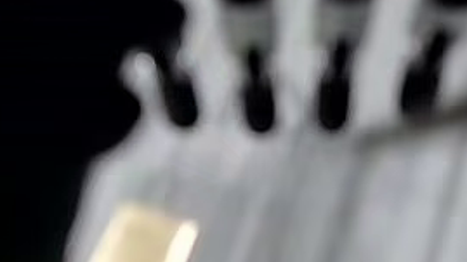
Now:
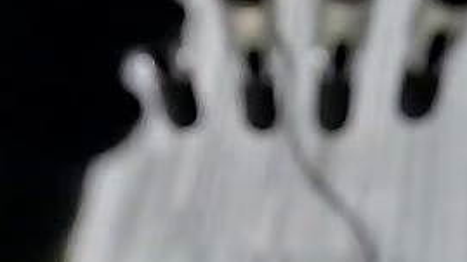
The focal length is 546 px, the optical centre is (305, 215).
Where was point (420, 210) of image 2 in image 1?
[307, 156]
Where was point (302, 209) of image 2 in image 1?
[203, 137]
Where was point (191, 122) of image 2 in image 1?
on the gripper
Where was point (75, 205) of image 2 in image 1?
on the gripper
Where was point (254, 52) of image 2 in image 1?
on the gripper
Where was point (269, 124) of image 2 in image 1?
on the gripper
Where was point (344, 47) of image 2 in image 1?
on the gripper
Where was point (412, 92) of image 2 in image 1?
on the gripper
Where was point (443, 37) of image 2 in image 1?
on the gripper
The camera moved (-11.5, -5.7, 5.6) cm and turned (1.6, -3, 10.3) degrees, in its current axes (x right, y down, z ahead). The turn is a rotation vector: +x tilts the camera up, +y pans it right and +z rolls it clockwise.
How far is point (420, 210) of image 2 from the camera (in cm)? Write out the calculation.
In image 1: (307, 156)
Lens distortion: small
Corrected for the turn = (307, 156) rotated by (-1.6, 3, -10.3) degrees = (326, 169)
Parallax in x = 326 - 420 = -94 px
Pixels from centre = 326 - 305 = 21 px
Depth = (focal length * move right - pixels from centre * move ahead) / parallax = (546 * (-11.5) - 21 * 5.6) / (-94) = (-6279 - 117.6) / (-94) = -6396.6 / (-94) = 68.0 cm
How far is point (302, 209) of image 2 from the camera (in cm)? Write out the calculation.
In image 1: (203, 137)
Lens distortion: small
Corrected for the turn = (203, 137) rotated by (-1.6, 3, -10.3) degrees = (222, 170)
Parallax in x = 222 - 302 = -80 px
Pixels from centre = 222 - 305 = -83 px
Depth = (focal length * move right - pixels from centre * move ahead) / parallax = (546 * (-11.5) - (-83) * 5.6) / (-80) = (-6279 - (-464.8)) / (-80) = -5814.2 / (-80) = 72.7 cm
